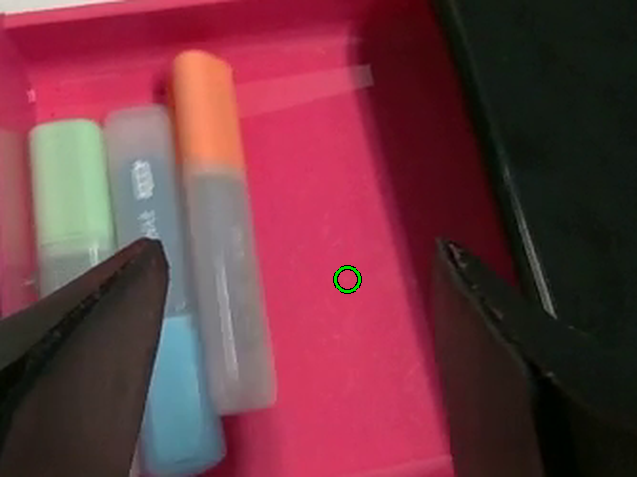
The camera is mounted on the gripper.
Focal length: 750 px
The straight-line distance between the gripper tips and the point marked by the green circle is 10 cm.
